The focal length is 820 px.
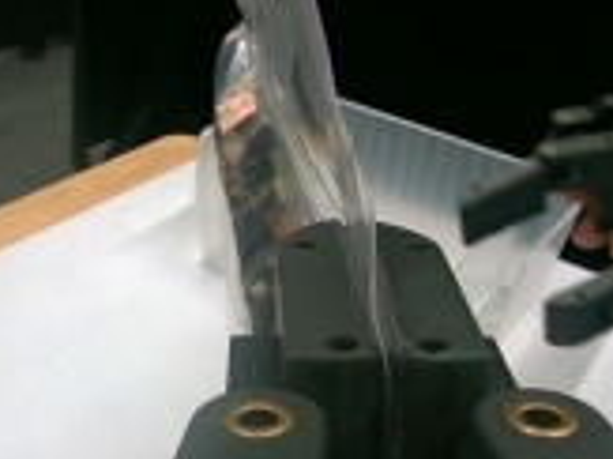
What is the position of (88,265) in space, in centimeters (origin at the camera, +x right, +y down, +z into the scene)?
(-15.0, 2.5, 56.2)

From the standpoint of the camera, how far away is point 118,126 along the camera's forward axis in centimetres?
168.6

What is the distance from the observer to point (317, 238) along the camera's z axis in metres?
0.122

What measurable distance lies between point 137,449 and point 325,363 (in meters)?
0.359

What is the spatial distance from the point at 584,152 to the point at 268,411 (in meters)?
0.278

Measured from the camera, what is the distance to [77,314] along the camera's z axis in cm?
51.0

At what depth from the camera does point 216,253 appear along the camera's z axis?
0.563m

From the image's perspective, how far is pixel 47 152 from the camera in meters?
2.202

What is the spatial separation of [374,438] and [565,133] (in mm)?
281

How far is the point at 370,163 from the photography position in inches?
24.44

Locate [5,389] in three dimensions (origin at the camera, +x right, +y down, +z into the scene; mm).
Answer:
(-167, 89, 444)

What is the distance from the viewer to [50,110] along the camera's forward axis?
2426mm

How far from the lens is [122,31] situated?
159.1cm

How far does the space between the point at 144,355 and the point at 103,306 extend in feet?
0.184

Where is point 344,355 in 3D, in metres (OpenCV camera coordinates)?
(0.004, 0.013, 0.084)

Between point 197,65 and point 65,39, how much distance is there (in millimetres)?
1418

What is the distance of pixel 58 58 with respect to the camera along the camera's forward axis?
2.808 m
